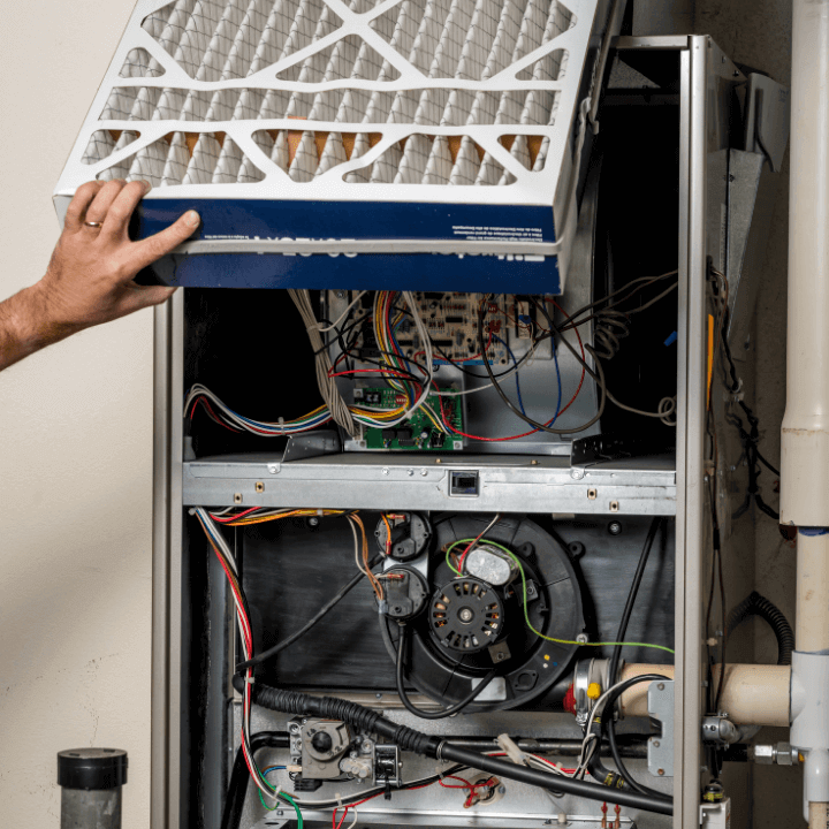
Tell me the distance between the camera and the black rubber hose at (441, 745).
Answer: Somewhere near 1.57 m.
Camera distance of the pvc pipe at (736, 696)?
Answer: Maybe 1.53 m.
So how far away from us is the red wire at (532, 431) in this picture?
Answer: I'd estimate 1.68 m.
